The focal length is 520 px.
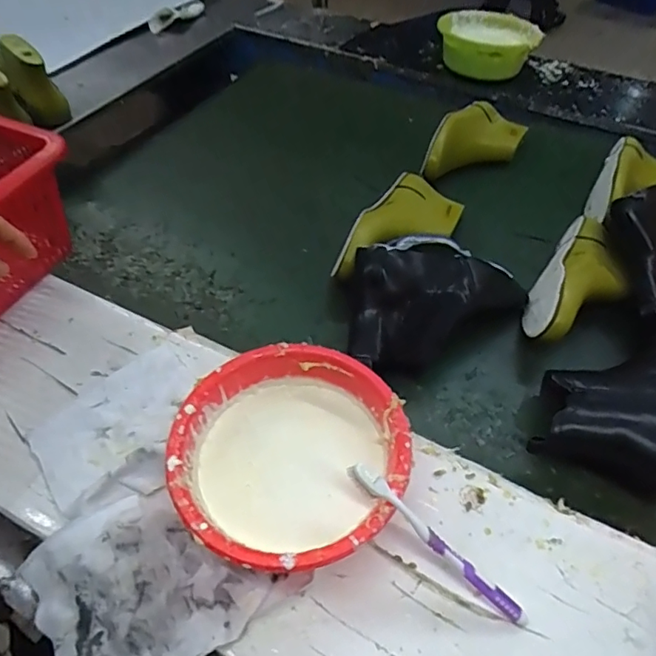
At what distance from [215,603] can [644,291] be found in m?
0.566

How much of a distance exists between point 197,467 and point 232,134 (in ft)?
2.617

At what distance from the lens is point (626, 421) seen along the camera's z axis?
1.572 feet

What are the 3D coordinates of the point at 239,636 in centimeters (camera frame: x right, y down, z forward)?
(-6.8, 23.7, 39.6)

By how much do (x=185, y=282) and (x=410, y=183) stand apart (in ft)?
1.130

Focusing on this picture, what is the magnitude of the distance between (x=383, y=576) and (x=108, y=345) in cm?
37.2

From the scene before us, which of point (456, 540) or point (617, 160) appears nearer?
point (456, 540)

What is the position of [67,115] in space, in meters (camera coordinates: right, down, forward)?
(-0.426, -0.347, 0.878)

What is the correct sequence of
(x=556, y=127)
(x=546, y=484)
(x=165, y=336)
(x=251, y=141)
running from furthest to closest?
(x=251, y=141) > (x=556, y=127) > (x=165, y=336) > (x=546, y=484)

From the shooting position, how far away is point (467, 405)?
566 millimetres

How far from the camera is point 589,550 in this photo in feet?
1.430

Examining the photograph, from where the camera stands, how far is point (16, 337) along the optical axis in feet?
1.913

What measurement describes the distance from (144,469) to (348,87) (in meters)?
0.893

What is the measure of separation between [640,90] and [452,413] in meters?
0.923

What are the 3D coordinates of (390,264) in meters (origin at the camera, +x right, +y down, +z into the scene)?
(0.071, -0.071, 0.591)

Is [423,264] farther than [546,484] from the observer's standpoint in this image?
Yes

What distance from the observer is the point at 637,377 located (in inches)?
21.13

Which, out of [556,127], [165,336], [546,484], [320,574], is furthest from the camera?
[556,127]

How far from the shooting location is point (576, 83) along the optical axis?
3.397 feet

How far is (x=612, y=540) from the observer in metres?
0.442

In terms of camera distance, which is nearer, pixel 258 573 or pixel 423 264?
pixel 258 573

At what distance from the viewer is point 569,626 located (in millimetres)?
401

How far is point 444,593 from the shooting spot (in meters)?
0.417
